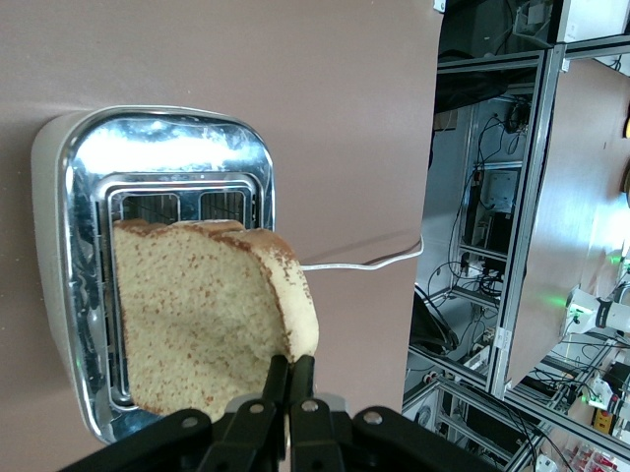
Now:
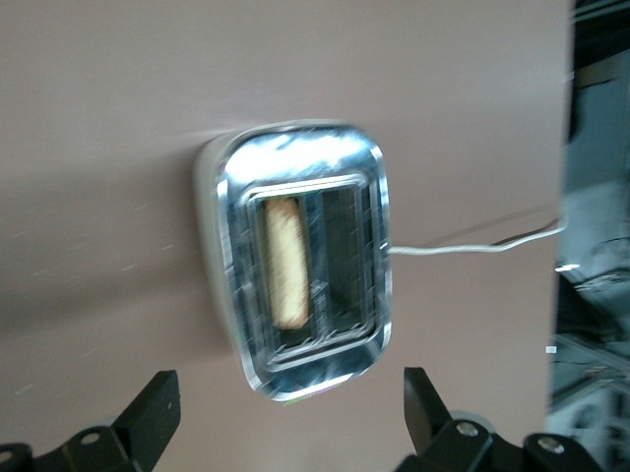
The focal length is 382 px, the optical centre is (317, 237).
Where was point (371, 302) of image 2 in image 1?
hidden
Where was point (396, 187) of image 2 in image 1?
[279, 199]
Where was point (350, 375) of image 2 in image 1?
hidden
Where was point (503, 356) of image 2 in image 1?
[367, 370]
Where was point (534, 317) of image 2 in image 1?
[395, 332]
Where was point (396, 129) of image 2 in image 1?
[282, 139]
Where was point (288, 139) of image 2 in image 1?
[164, 127]
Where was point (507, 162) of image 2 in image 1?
[381, 186]
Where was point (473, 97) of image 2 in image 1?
[357, 120]
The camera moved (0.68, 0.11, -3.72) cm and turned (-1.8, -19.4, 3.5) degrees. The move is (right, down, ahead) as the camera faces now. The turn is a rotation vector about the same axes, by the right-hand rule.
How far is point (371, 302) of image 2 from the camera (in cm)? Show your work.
Same point in image 1: hidden, so can't triangulate
Depth by eye ≈ 37.6 cm
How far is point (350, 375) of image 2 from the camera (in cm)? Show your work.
Same point in image 1: hidden, so can't triangulate
Depth by eye ≈ 37.9 cm
